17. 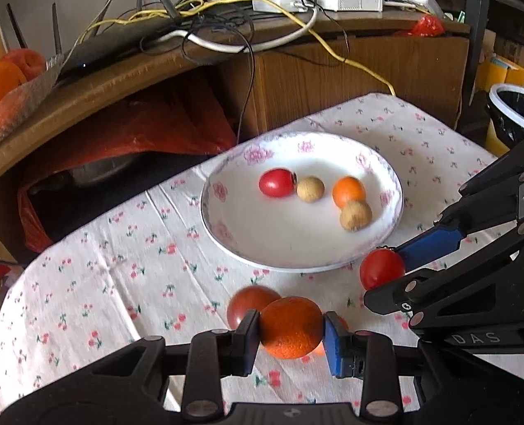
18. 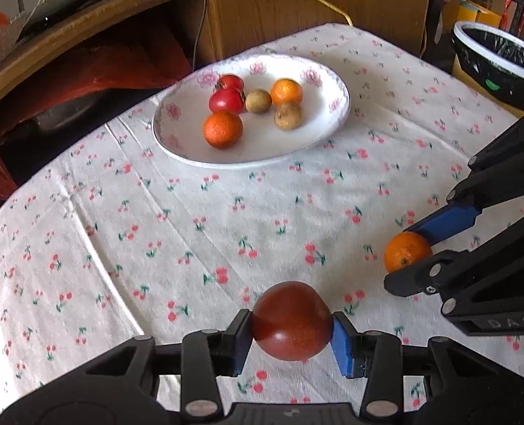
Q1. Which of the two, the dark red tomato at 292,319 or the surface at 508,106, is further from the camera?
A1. The surface at 508,106.

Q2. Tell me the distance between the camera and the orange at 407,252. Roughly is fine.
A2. 0.16m.

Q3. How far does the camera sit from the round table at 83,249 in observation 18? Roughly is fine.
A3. 0.23m.

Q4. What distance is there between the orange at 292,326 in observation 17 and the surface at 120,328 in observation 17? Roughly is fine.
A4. 0.17m.

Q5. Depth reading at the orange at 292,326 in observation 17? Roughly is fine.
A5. 0.13m.

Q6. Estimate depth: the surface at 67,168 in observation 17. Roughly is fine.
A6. 0.35m.

